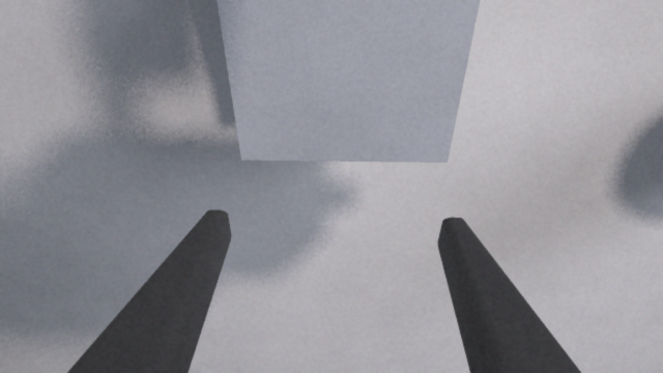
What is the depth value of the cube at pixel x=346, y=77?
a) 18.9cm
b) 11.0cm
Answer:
b) 11.0cm
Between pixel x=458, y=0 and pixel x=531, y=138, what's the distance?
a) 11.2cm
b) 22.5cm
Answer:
a) 11.2cm
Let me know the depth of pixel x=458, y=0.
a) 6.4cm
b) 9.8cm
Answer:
b) 9.8cm
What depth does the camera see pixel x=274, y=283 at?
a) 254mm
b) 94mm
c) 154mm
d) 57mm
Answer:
a) 254mm
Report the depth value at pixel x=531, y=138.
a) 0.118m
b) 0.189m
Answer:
b) 0.189m
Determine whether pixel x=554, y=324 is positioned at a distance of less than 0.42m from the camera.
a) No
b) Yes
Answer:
b) Yes
